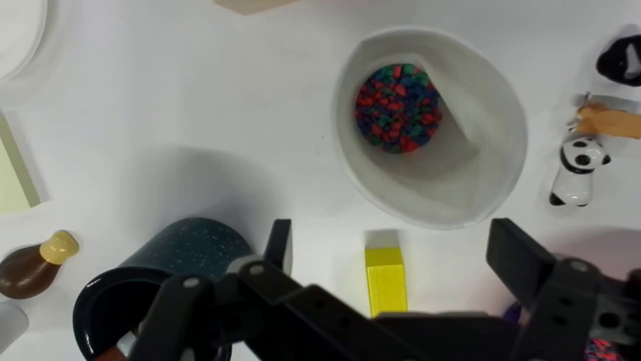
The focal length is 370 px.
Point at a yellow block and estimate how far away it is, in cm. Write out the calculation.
Position in the image: (387, 286)
Edges: (367, 283), (404, 279)
Span in the image = sqrt((404 - 367)**2 + (283 - 279)**2) = 37 px
Actual span ~ 2.8 cm
Depth = focal length * actual span / span in the image = 370 * 2.8 / 37 = 28.0 cm
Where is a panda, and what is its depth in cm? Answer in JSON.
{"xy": [576, 171], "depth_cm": 25.3}
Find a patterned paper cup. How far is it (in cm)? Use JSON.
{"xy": [493, 131], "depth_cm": 19.2}
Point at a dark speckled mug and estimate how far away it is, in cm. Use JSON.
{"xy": [195, 245], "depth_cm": 26.3}
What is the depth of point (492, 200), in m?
0.171
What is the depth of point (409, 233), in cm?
29.6
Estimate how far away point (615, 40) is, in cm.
23.9
